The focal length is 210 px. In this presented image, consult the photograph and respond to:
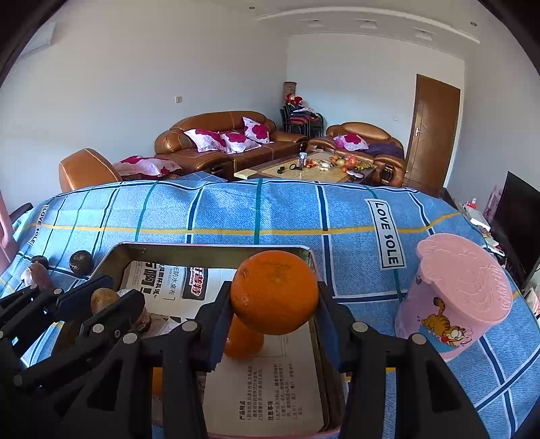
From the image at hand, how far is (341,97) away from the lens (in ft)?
10.39

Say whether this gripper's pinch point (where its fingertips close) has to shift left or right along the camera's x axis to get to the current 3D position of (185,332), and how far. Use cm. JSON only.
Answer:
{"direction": "left", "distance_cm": 3.6}

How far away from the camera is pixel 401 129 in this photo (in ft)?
9.47

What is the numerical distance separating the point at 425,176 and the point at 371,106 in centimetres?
163.7

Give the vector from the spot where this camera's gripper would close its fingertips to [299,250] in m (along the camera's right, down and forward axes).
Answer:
(0.023, -0.021, 0.055)

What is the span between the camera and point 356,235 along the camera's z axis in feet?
0.73

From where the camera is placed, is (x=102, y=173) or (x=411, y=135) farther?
(x=411, y=135)

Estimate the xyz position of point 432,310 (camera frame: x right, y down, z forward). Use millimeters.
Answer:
(111, 54, 104)

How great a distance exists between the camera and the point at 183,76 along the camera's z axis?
1912 mm

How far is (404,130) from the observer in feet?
9.39

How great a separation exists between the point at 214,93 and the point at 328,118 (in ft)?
7.28

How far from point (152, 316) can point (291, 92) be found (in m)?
4.50

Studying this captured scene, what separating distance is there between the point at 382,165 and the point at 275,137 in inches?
66.06

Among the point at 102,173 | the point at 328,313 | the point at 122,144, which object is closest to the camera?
the point at 328,313

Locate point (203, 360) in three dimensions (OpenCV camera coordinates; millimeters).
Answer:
(-26, 47, 63)

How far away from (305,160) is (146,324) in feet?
5.33

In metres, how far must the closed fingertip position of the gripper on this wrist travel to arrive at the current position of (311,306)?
0.04

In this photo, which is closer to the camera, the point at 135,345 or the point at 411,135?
the point at 135,345

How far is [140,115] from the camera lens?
173.4 centimetres

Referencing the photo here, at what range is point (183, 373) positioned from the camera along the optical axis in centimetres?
5.1

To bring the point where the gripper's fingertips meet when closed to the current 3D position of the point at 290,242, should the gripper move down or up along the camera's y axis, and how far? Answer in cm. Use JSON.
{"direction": "up", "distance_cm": 2.6}

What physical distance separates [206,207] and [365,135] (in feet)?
11.58

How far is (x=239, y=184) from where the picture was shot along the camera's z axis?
0.865 feet

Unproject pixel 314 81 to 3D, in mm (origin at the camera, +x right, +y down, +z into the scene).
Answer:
(838, -2974, 3249)

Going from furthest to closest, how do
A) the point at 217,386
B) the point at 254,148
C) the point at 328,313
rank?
the point at 254,148 > the point at 217,386 > the point at 328,313

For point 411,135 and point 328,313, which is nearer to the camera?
point 328,313

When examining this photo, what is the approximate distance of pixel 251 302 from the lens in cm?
9.2
